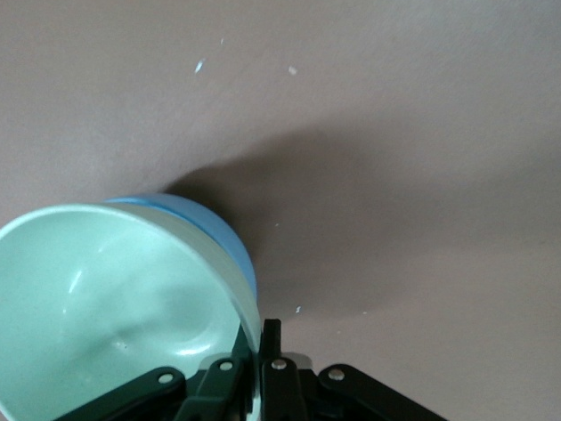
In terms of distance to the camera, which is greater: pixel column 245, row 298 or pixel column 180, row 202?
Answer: pixel column 180, row 202
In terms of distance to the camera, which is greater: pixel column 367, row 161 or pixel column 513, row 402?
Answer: pixel column 513, row 402
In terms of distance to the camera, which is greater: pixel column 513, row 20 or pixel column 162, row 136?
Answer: pixel column 162, row 136
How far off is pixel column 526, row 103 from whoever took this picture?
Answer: 6.8 inches
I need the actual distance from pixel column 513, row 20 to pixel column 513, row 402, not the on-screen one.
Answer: 9.5 inches
